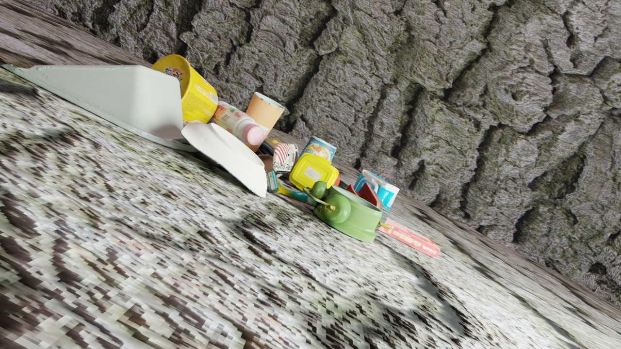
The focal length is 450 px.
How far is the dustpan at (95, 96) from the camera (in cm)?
75.8
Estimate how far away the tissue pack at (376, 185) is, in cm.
117.2
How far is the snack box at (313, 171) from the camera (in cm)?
93.9
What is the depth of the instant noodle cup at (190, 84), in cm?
94.3
